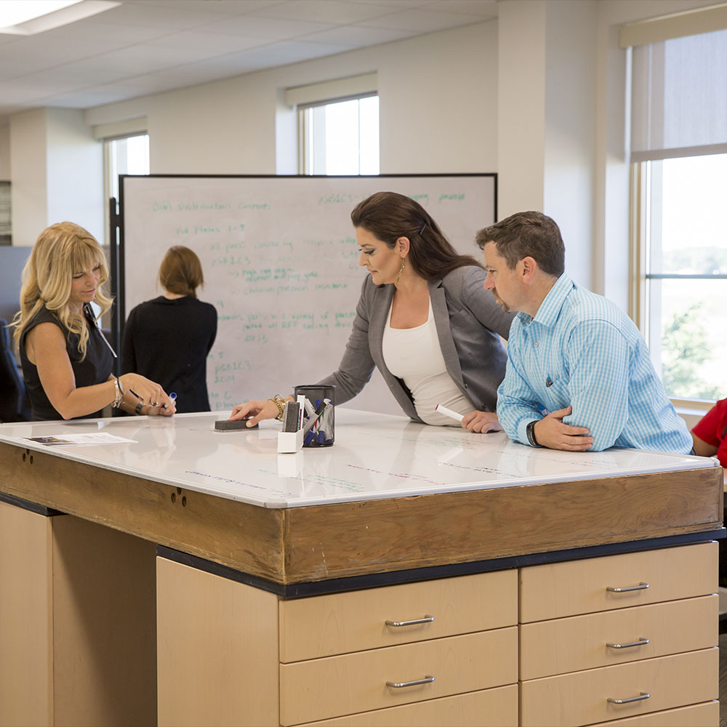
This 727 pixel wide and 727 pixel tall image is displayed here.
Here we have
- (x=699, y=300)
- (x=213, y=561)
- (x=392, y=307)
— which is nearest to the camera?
(x=213, y=561)

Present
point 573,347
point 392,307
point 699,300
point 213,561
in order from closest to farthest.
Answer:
point 213,561, point 573,347, point 392,307, point 699,300

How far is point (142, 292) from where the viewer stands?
476 cm

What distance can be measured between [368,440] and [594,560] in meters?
0.69

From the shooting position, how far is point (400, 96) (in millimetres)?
5809

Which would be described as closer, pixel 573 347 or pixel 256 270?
pixel 573 347

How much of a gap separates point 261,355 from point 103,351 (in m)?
1.87

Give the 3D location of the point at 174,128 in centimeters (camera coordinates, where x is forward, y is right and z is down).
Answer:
(741, -138, -172)

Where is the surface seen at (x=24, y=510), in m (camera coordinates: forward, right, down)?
(2.47, -0.83, 0.36)

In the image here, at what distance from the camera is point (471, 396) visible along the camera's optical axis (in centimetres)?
270

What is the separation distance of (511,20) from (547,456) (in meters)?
3.31

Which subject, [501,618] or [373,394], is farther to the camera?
[373,394]

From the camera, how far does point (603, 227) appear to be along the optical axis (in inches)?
195

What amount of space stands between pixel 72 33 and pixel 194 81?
150cm

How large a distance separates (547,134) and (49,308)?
9.04 ft

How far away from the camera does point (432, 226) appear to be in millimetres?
2773

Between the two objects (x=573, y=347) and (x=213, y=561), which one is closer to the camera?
(x=213, y=561)

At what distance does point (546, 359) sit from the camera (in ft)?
7.35

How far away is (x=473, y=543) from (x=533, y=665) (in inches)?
10.9

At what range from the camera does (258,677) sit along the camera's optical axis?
1.67 m

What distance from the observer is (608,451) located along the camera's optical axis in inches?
85.8

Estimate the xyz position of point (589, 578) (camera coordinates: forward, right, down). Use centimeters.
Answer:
(191, 43, 40)

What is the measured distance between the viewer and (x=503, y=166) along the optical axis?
491cm
